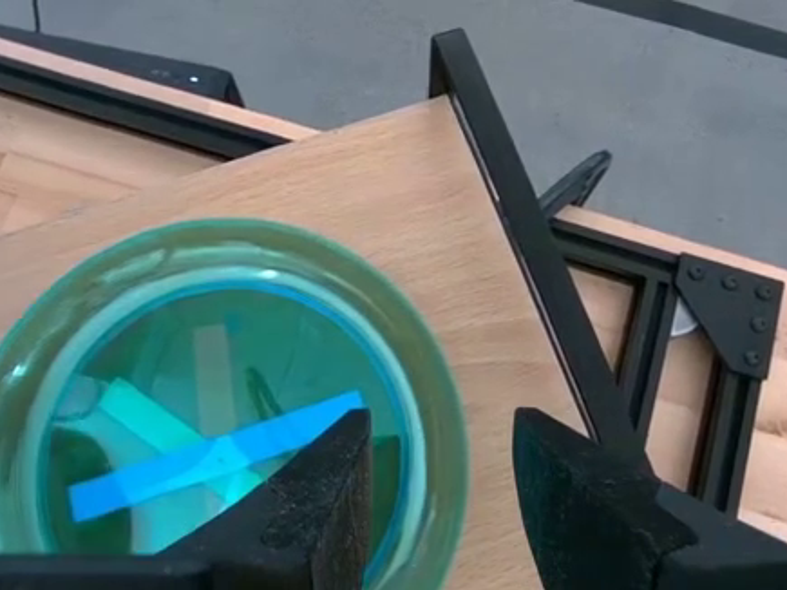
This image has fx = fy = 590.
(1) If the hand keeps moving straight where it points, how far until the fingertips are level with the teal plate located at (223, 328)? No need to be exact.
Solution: 10 cm
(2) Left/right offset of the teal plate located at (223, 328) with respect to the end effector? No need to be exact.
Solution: Left by 7 cm
